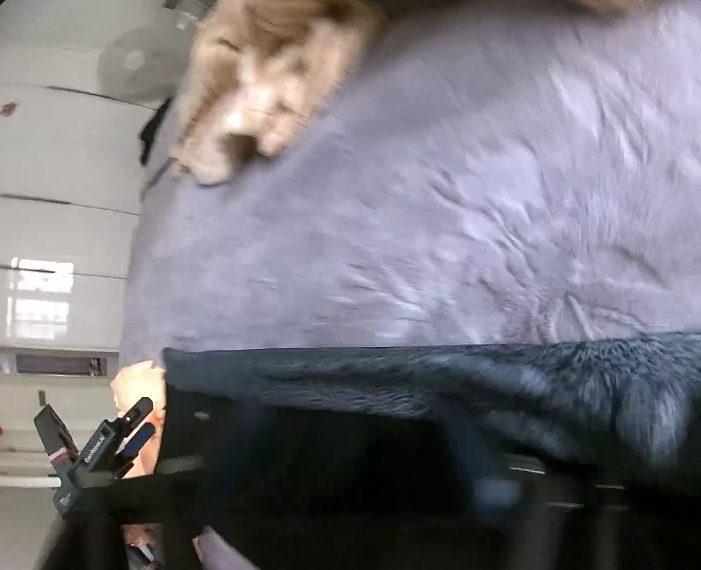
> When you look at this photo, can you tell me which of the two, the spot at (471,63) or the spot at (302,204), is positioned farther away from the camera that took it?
The spot at (302,204).
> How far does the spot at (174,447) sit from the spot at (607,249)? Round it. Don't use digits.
Fifteen inches.
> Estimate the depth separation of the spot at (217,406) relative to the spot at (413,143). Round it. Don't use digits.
Three inches.
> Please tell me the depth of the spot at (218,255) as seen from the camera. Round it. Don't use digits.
Ten inches.
